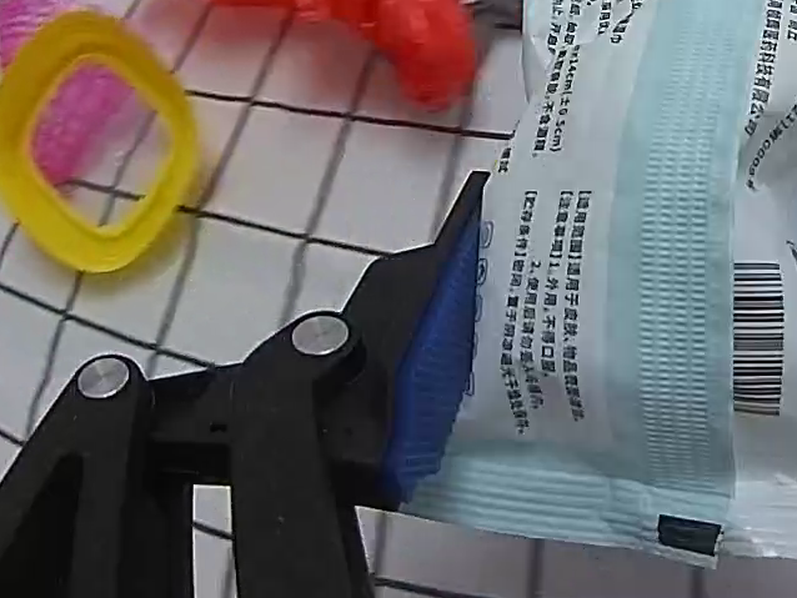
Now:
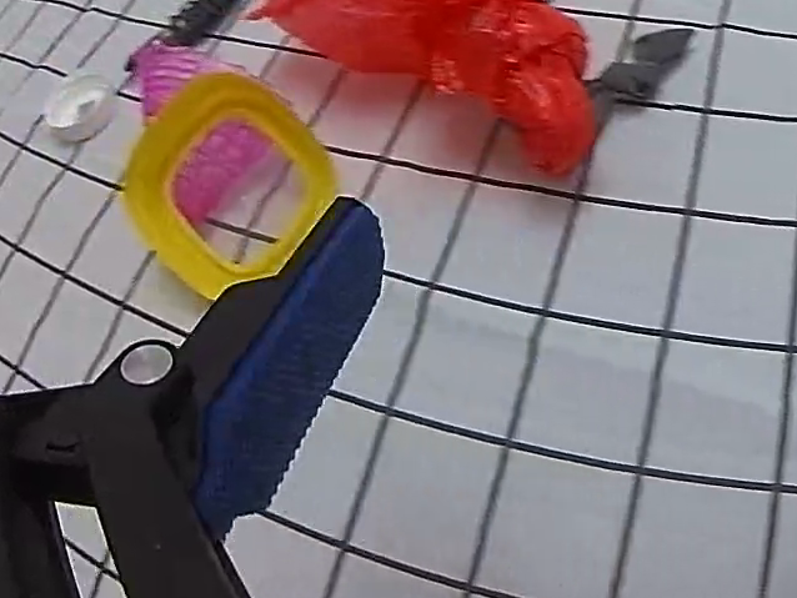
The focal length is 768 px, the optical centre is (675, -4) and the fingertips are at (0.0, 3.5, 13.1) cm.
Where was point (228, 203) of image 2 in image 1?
[90, 160]
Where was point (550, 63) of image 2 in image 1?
out of view
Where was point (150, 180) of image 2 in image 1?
[7, 139]
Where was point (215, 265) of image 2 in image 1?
[78, 229]
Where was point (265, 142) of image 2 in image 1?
[125, 90]
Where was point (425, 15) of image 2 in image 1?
out of view
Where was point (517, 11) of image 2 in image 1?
out of view
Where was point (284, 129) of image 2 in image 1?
[143, 73]
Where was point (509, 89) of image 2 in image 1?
[380, 11]
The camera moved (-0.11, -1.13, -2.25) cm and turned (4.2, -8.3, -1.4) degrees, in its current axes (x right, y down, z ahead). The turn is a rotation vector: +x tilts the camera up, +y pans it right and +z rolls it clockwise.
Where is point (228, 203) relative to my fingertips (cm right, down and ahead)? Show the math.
Same point in image 1: (90, 160)
Lens distortion: too large to triangulate
Depth ~ 25.0 cm
Right of the camera ~ -17.1 cm
Down from the camera ~ 7.9 cm
Offset = (right, down, depth) - fingertips = (-17.1, 7.9, 25.0) - (0.0, 3.5, 13.1) = (-17.1, 4.4, 11.9) cm
Would the fingertips close on that exact spot? no
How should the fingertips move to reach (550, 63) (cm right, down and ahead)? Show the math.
Same point in image 1: out of view, so can't triangulate
Depth ~ 24.9 cm
Right of the camera = (x - centre x) * depth / focal length = (550 - 675) * 24.9 / 768 = -4.1 cm
Down from the camera = (y - centre y) * depth / focal length = (63 - (-4)) * 24.9 / 768 = 2.2 cm
Offset = (right, down, depth) - fingertips = (-4.1, 2.2, 24.9) - (0.0, 3.5, 13.1) = (-4.1, -1.3, 11.8) cm
Would the fingertips close on that exact spot? no
